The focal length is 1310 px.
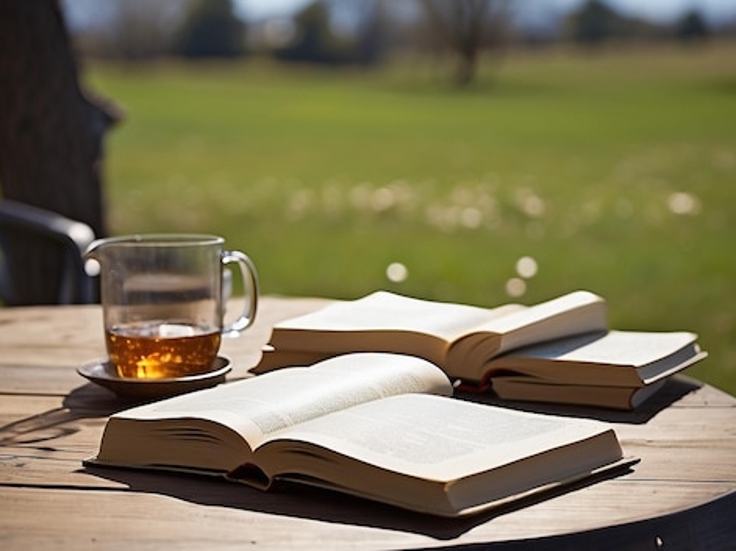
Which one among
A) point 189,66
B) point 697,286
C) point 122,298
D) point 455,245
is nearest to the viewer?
point 122,298

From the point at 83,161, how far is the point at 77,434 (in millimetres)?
2071

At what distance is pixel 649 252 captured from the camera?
7.54m

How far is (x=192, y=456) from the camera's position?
3.46 ft

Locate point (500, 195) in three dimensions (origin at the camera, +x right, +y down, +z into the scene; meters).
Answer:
(1.02, -0.61, 10.14)

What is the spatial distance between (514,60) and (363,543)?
3715 centimetres

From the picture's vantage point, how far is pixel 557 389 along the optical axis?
1.32m

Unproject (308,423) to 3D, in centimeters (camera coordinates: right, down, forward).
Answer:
(-5, 12, 105)

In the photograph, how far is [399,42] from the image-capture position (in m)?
41.6

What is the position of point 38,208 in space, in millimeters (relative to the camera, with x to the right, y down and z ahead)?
(-801, -163, 3172)

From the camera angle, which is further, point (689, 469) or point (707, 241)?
point (707, 241)

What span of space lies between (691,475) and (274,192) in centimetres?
1001

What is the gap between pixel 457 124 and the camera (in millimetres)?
18709

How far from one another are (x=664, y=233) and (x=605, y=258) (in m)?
1.19

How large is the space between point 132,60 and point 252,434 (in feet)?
134

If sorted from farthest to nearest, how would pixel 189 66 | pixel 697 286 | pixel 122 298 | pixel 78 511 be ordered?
pixel 189 66, pixel 697 286, pixel 122 298, pixel 78 511

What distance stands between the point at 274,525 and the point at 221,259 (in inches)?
17.4

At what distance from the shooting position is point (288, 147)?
15656 millimetres

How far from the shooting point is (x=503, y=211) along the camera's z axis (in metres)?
9.28

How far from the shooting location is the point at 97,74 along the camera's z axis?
37369 mm

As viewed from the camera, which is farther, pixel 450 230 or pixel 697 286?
pixel 450 230

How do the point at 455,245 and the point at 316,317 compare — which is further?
the point at 455,245

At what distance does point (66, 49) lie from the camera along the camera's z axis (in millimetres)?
3156
